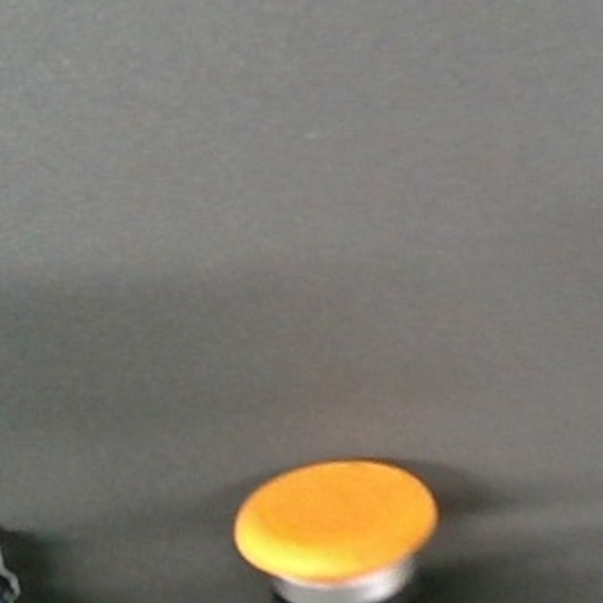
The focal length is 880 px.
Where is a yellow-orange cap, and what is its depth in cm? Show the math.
Location: (331, 522)
Opposite edges: (237, 521), (435, 521)
Apparent size = 435 - 237 = 198 px
Physical size ~ 4.0 cm
Distance from the camera = focal length * physical size / apparent size = 880 * 4.0 / 198 = 17.8 cm
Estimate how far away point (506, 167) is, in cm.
17.4
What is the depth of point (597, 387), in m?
0.187
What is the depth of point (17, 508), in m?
0.196
